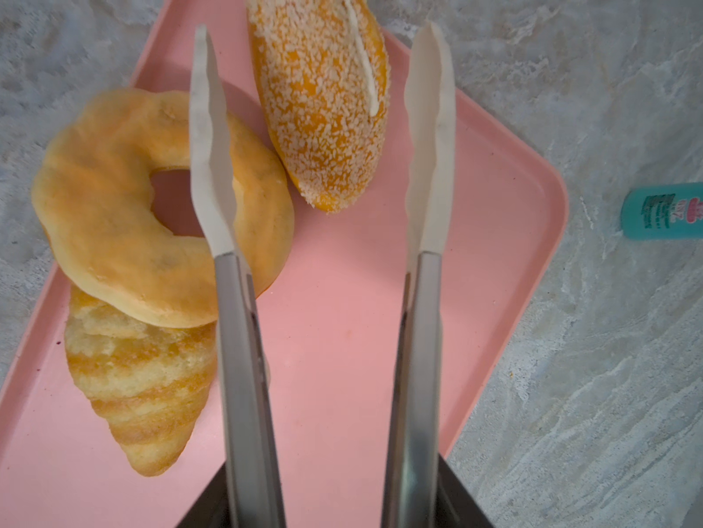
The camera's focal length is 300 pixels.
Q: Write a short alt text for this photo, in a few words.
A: Gripper tongs over breads on a pink tray
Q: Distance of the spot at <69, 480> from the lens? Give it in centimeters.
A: About 16 cm.
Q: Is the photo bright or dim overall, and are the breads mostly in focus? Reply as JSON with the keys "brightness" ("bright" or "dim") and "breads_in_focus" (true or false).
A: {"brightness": "dim", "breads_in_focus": true}
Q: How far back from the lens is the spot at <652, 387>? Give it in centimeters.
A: It's about 28 cm away.
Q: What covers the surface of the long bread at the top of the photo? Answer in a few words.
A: Small pale seed-like specks
